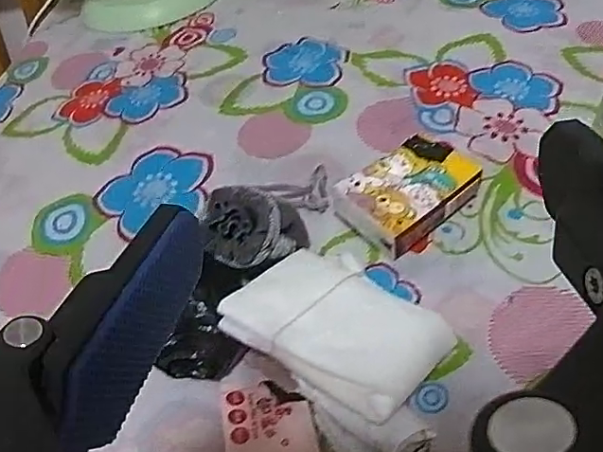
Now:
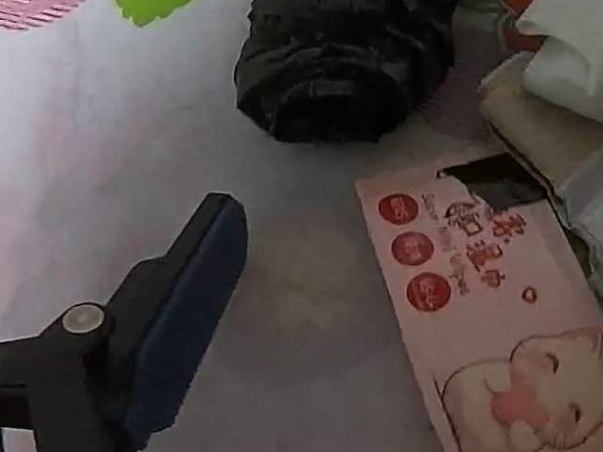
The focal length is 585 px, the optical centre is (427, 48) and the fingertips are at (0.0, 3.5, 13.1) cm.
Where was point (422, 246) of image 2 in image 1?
[242, 415]
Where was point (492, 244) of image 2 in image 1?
[273, 418]
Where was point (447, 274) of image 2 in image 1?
[249, 429]
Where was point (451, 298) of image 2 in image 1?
[249, 440]
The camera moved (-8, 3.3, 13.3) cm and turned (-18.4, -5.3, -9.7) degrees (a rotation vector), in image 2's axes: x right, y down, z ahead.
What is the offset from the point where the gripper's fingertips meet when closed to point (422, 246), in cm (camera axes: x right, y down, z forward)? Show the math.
In image 1: (242, 415)
Lens distortion: too large to triangulate
Depth by eye ≈ 11.9 cm
Right of the camera ≈ -0.1 cm
Down from the camera ≈ 4.2 cm
Offset = (right, down, depth) - fingertips = (-0.1, 4.2, 11.9) - (0.0, 3.5, 13.1) = (-0.1, 0.7, -1.2) cm
Between the fingers? yes
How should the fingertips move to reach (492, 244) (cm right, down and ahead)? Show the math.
In image 1: (273, 418)
Lens distortion: too large to triangulate
Depth by eye ≈ 11.9 cm
Right of the camera ≈ 1.4 cm
Down from the camera ≈ 4.2 cm
Offset = (right, down, depth) - fingertips = (1.4, 4.2, 11.9) - (0.0, 3.5, 13.1) = (1.4, 0.7, -1.2) cm
Between the fingers? yes
